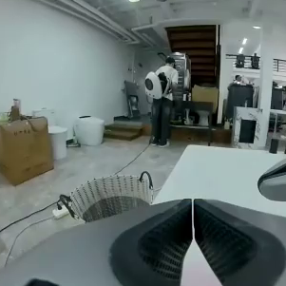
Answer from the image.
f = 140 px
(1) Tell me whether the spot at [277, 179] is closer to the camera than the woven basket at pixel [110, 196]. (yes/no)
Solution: yes
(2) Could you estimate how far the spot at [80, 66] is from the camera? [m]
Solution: 2.781 m
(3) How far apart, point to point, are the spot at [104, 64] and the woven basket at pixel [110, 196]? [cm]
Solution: 337.9 cm
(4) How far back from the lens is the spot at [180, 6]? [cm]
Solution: 217.3 cm
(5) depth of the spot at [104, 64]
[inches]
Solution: 130.9 in
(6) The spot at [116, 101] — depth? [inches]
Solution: 157.3 in
